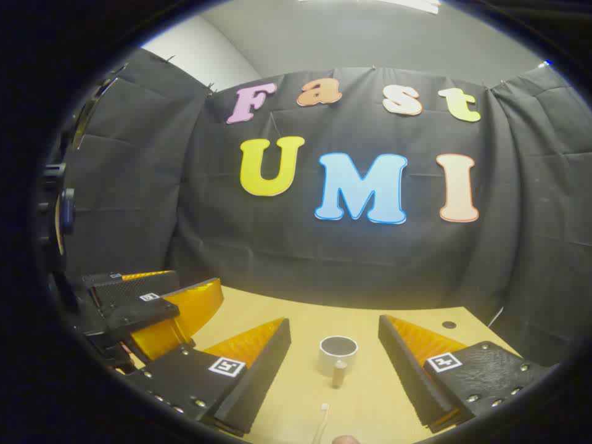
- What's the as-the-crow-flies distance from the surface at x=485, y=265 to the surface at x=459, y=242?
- 17.4 centimetres.
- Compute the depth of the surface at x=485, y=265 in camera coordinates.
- 49.4 centimetres.
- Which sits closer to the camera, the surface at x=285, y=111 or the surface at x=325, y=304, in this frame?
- The surface at x=325, y=304.
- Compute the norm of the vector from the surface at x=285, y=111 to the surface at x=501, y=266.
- 128.1 centimetres.
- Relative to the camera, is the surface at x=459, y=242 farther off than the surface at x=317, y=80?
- No.
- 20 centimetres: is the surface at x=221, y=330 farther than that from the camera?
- Yes.
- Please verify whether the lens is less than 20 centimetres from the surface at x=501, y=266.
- No.
